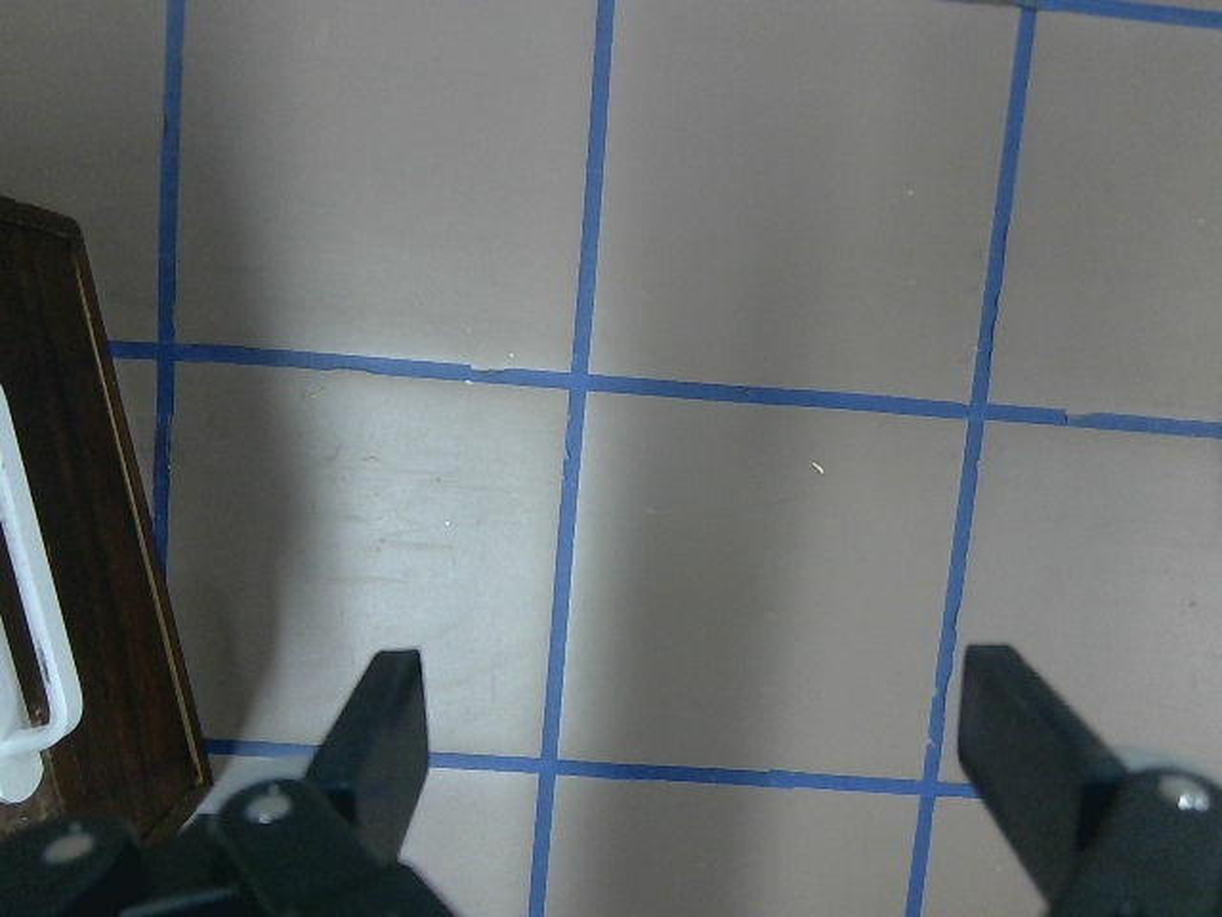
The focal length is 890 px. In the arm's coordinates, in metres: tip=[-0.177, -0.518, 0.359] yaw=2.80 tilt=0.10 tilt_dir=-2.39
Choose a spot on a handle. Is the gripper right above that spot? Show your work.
Handle: pixel (23, 744)
Going straight down, the gripper lands at: (633, 450)
Error right in the image: about -0.243 m
Error up in the image: about -0.091 m
Image right, in the arm's axes = (cos(yaw), sin(yaw)) = (cos(2.80), sin(2.80)) = (-0.942, 0.335)
Image up, in the arm's axes = (-sin(yaw), cos(yaw)) = (-0.335, -0.942)
Move = error right * image right + error up * image up = -0.243 * (-0.942, 0.335) + (-0.091) * (-0.335, -0.942) = (0.259, 0.004) m
Target = tip + move = (-0.177, -0.518) + (0.259, 0.004) = (0.082, -0.514) m
Length of the move = sqrt(0.259^2 + 0.004^2) = 0.259 m
Lined up (within 0.02 m)? 0.259 >= 0.02, so no
